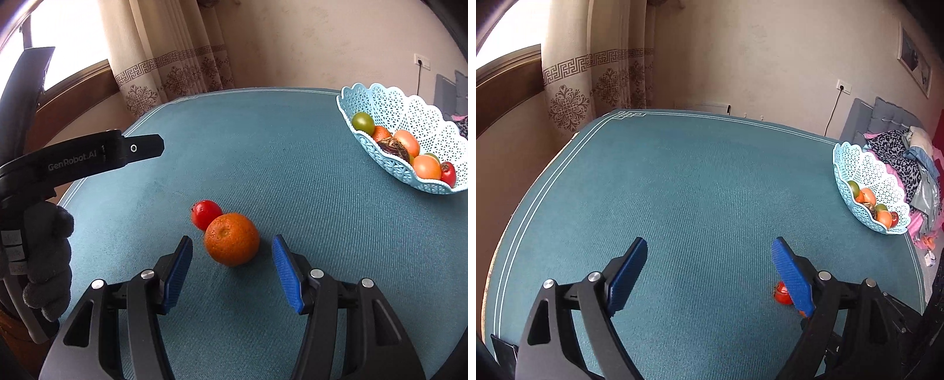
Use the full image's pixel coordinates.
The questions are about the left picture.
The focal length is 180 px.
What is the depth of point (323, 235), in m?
0.129
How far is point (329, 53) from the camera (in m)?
0.820
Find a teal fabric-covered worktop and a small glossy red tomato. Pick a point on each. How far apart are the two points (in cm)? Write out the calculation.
Teal fabric-covered worktop: pixel (292, 181), depth: about 17.5 cm
Small glossy red tomato: pixel (205, 214), depth: about 14.5 cm
Offset across the image: about 8.8 cm
Depth offset = 17.5 - 14.5 = 3.0 cm
Straight-line distance = sqrt(offset across the image^2 + depth offset^2) = sqrt(8.8^2 + 3.0^2) = 9.3 cm
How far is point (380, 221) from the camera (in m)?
0.119
